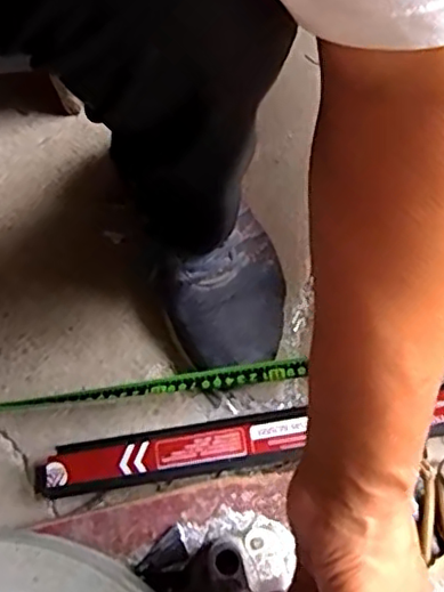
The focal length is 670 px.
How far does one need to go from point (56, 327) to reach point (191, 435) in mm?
170

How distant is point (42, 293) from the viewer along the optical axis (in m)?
0.643

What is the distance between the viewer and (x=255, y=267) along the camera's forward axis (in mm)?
580

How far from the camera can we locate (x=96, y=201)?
663 mm

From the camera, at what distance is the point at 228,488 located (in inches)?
21.34

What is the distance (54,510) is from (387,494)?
0.330m

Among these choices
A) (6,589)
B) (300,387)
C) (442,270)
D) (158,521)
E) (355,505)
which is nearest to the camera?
(442,270)

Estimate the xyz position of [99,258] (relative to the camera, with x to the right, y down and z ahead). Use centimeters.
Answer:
(-11.8, -3.8, 64.8)

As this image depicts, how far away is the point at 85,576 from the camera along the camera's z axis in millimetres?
482

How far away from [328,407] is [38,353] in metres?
0.348

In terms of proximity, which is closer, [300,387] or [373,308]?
[373,308]

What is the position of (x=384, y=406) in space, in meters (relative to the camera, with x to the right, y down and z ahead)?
(0.078, 0.052, 0.325)

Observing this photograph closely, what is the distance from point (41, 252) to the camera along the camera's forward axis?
2.150ft

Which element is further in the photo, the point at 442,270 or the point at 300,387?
the point at 300,387

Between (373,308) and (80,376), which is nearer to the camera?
(373,308)

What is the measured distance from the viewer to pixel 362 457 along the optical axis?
343mm

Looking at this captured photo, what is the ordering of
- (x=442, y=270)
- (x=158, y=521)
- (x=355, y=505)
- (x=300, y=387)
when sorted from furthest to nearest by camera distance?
1. (x=300, y=387)
2. (x=158, y=521)
3. (x=355, y=505)
4. (x=442, y=270)

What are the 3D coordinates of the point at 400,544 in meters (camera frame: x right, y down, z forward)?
(0.092, 0.127, 0.357)

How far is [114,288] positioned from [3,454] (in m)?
0.173

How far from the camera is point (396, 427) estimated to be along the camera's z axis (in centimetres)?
33.1

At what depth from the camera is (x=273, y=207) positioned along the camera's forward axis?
2.134ft

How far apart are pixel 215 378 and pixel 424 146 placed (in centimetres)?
35.0

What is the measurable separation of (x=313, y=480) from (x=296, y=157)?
0.372 m
